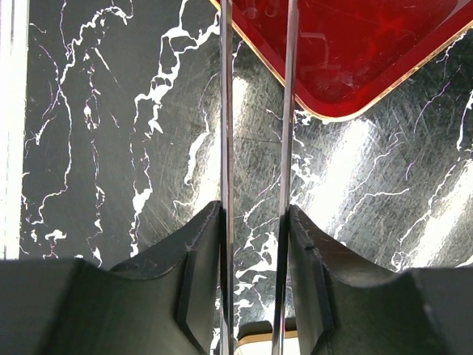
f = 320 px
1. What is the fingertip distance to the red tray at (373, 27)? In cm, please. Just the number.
14.7
